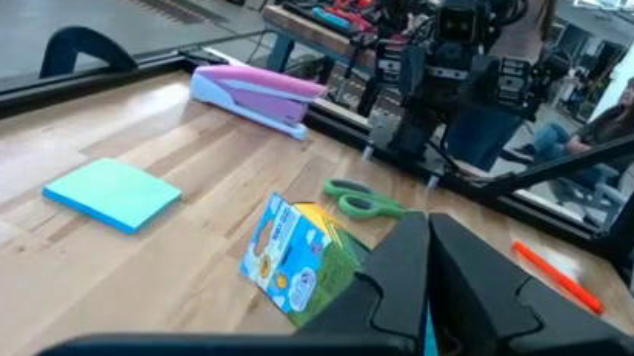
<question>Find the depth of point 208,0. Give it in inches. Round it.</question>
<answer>about 200 inches</answer>
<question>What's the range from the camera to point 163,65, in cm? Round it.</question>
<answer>about 76 centimetres</answer>
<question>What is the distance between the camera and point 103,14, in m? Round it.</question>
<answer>about 3.73 metres</answer>
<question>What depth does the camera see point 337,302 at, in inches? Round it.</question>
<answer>about 3 inches</answer>
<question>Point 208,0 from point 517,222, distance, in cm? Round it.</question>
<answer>about 490 centimetres</answer>
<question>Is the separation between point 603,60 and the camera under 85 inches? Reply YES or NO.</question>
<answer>NO</answer>
